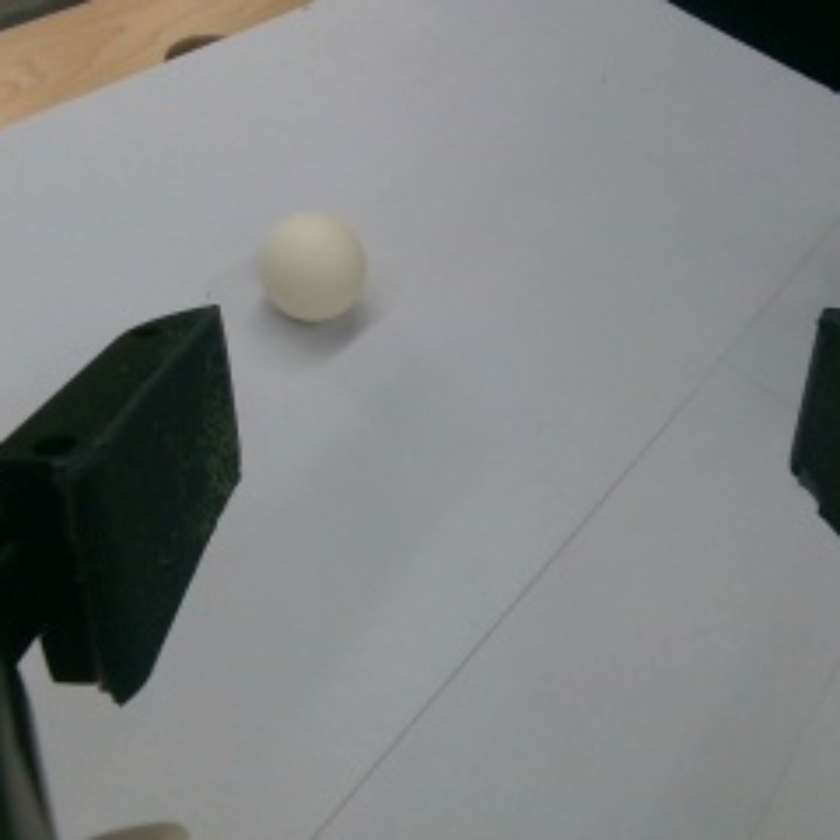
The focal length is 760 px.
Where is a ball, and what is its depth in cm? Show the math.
Pixel: (309, 267)
Edge pixels: (311, 211), (311, 323)
Size in pixels = 323 - 211 = 112 px
Physical size ≈ 4.0 cm
Distance = focal length × physical size / size in pixels = 760 × 4.0 / 112 = 27.1 cm
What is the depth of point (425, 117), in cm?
38.4
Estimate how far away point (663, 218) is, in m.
0.366
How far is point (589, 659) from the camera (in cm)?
23.5
